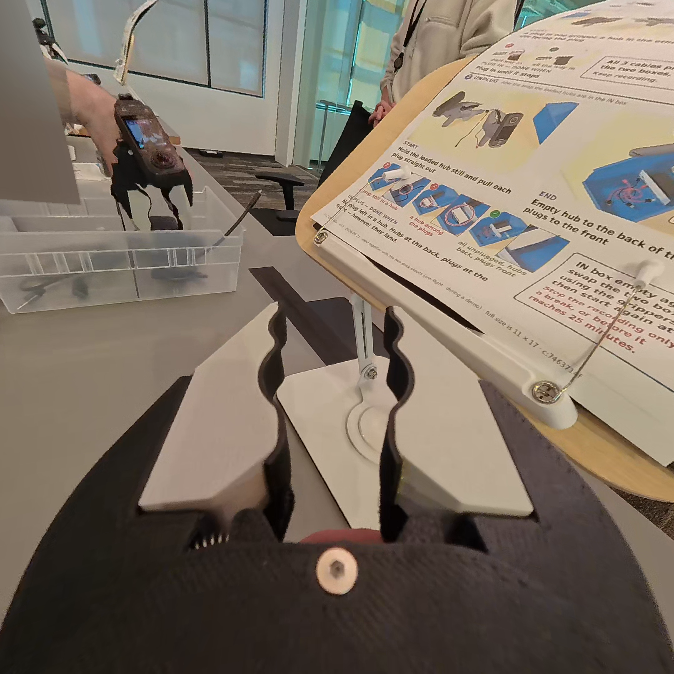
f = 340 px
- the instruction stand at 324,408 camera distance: 357 millimetres.
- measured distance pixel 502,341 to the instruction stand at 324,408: 218 millimetres.
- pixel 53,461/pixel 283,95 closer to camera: Pixel 53,461.
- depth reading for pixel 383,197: 282 millimetres.
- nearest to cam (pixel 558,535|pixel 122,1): Pixel 558,535.
